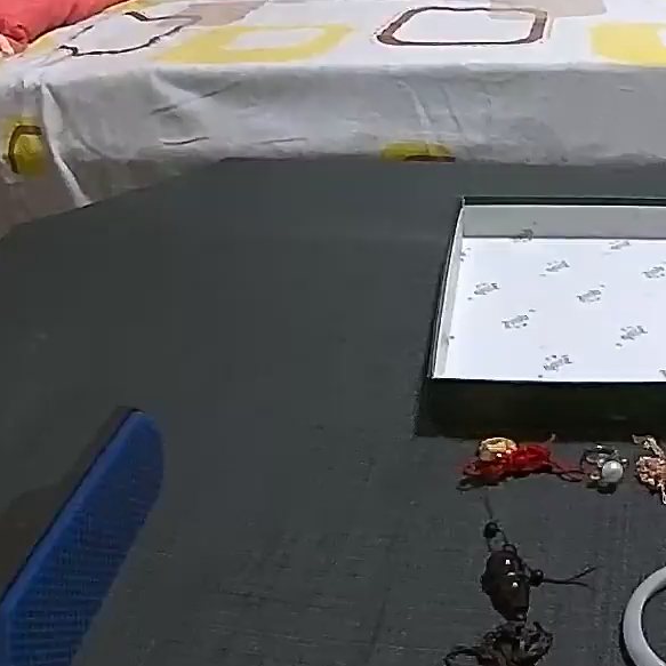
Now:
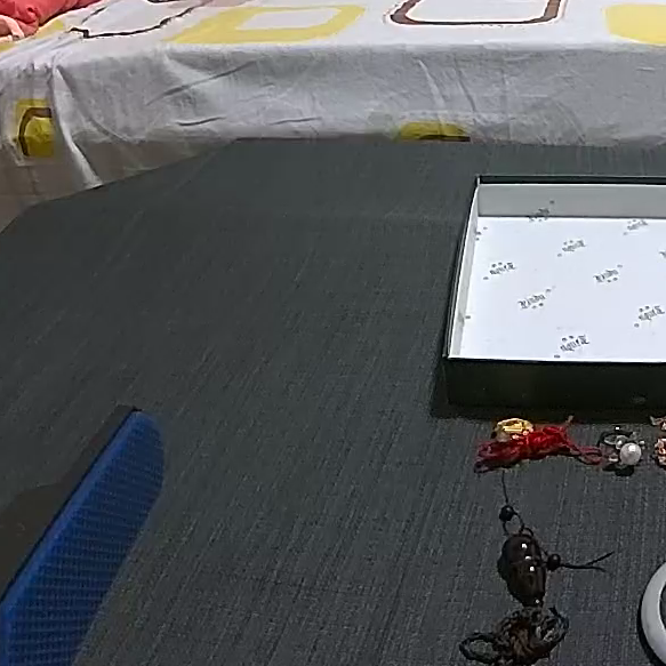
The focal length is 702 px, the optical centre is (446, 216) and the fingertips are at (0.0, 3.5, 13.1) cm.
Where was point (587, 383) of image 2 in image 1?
[568, 403]
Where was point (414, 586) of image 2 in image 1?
[398, 601]
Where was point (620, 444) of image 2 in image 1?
[602, 462]
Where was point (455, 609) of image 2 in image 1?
[439, 623]
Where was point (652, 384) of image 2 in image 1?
[632, 403]
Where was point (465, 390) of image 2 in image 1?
[448, 409]
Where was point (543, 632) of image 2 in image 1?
[526, 646]
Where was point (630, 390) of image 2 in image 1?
[609, 408]
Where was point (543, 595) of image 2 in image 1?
[526, 610]
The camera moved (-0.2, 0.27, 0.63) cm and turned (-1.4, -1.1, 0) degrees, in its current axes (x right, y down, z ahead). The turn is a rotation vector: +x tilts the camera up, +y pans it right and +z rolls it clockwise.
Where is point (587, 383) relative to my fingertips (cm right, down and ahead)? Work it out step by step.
In image 1: (568, 403)
Lens distortion: small
Without the rotation = (568, 403) rotated by (1.4, 1.1, 0) degrees = (581, 385)
Shift in x = 581 - 587 = -6 px, too small to triangulate
Estimated depth ≈ 35.6 cm
Right of the camera ≈ 7.4 cm
Down from the camera ≈ 8.8 cm
Offset = (right, down, depth) - fingertips = (7.4, 8.8, 35.6) - (0.0, 3.5, 13.1) = (7.4, 5.3, 22.5) cm
Between the fingers? no
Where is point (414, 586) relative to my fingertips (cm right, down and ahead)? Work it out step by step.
In image 1: (398, 601)
Lens distortion: too large to triangulate
Estimated depth ≈ 27.9 cm
Right of the camera ≈ -1.4 cm
Down from the camera ≈ 16.4 cm
Offset = (right, down, depth) - fingertips = (-1.4, 16.4, 27.9) - (0.0, 3.5, 13.1) = (-1.4, 12.9, 14.8) cm
Between the fingers? no
